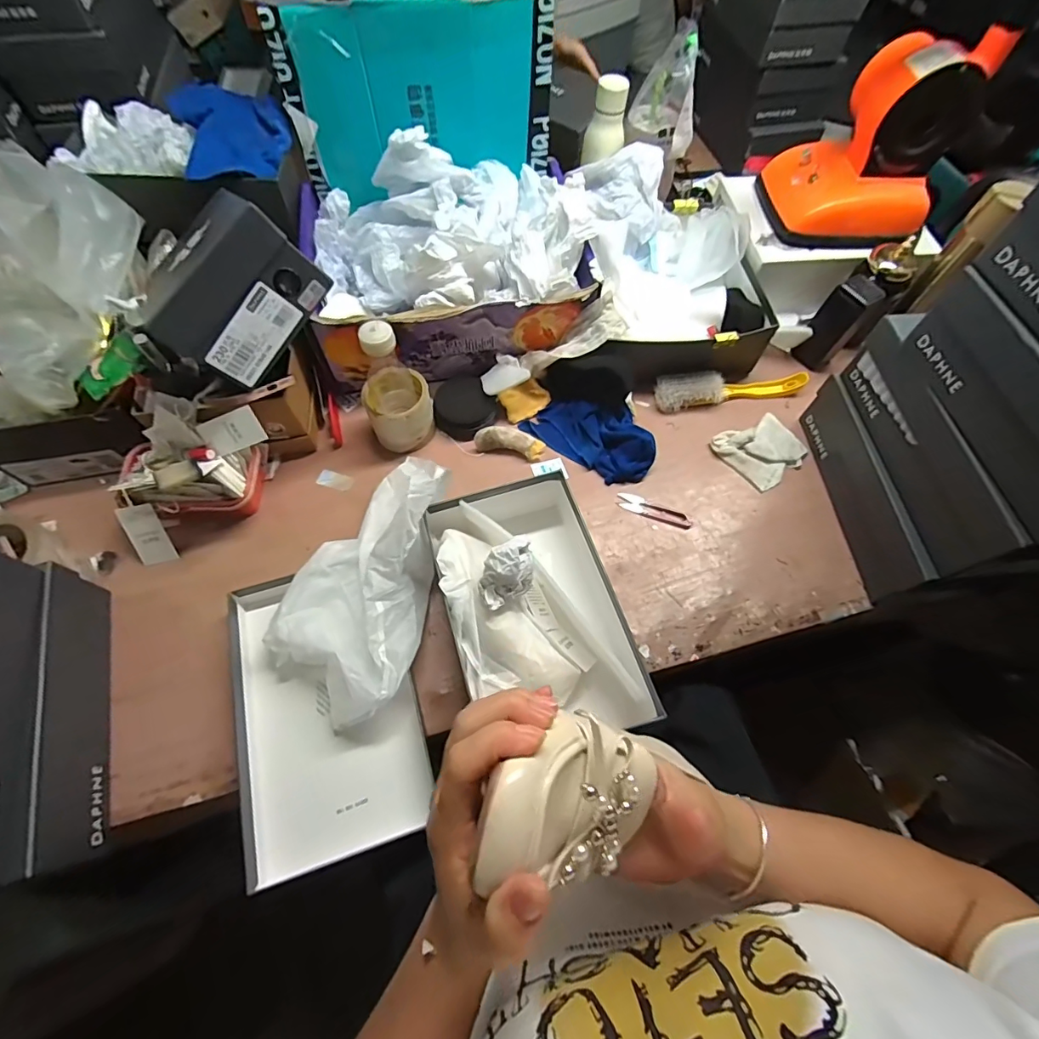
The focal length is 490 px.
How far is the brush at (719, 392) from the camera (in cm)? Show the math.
Opposite edges: (654, 397), (809, 378)
True size across the line of sight ≈ 23.9 cm
Size in the image = √((809 − 654)² + (397 − 378)²) = 156 px
Depth = focal length × true size / size in the image = 490 × 23.9 / 156 = 75.1 cm
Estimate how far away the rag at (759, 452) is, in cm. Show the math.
Opposite edges: (722, 432), (776, 486)
True size across the line of sight ≈ 11.2 cm
Size in the image = √((776 − 722)² + (486 − 432)²) = 76 px
Depth = focal length × true size / size in the image = 490 × 11.2 / 76 = 72.2 cm
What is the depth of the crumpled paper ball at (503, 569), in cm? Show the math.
Opposite edges: (507, 540), (507, 606)
True size across the line of sight ≈ 7.0 cm
Size in the image = 606 − 540 = 66 px
Depth = focal length × true size / size in the image = 490 × 7.0 / 66 = 52.0 cm
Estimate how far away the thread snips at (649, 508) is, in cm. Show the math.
Opposite edges: (616, 497), (692, 526)
True size across the line of sight ≈ 11.2 cm
Size in the image = √((692 − 616)² + (526 − 497)²) = 81 px
Depth = focal length × true size / size in the image = 490 × 11.2 / 81 = 67.8 cm
